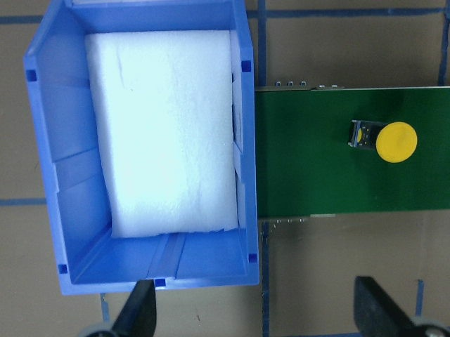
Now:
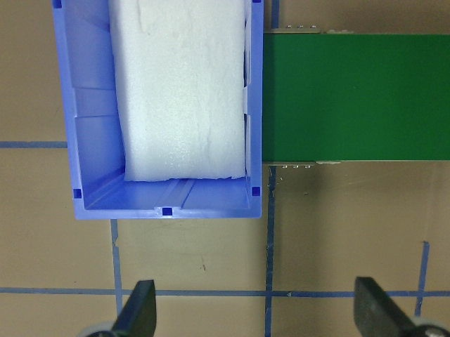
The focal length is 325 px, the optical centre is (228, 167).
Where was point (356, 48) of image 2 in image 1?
[346, 101]
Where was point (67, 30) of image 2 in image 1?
[44, 100]
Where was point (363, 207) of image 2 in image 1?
[357, 249]
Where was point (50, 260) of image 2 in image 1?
[34, 320]
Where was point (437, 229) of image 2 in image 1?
[431, 267]
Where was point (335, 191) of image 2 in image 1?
[328, 235]
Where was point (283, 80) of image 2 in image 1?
[274, 135]
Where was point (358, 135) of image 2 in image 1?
[352, 187]
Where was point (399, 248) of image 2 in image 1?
[394, 288]
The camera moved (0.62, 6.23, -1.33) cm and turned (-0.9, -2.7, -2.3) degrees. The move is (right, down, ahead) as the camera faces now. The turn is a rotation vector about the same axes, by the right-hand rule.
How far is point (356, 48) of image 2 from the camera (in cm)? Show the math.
Same point in image 1: (346, 101)
Lens distortion: small
Corrected for the turn = (346, 101) rotated by (0.9, 2.7, 2.3) degrees = (367, 100)
Shift in y = 100 − 48 = 52 px
Pixels from centre = 100 − 167 = -67 px
Depth = (focal length × move down − pixels from centre × move ahead) ÷ shift = (325 × 6.23 − (-67) × (-1.33)) ÷ 52 = (2024.75 − 89.11) ÷ 52 = 1935.64 ÷ 52 = 37.2 cm
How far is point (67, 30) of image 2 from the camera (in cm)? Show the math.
Same point in image 1: (44, 100)
Lens distortion: small
Corrected for the turn = (44, 100) rotated by (0.9, 2.7, 2.3) degrees = (66, 90)
Shift in y = 90 − 30 = 60 px
Pixels from centre = 90 − 167 = -77 px
Depth = (focal length × move down − pixels from centre × move ahead) ÷ shift = (325 × 6.23 − (-77) × (-1.33)) ÷ 60 = (2024.75 − 102.41) ÷ 60 = 1922.34 ÷ 60 = 32.0 cm
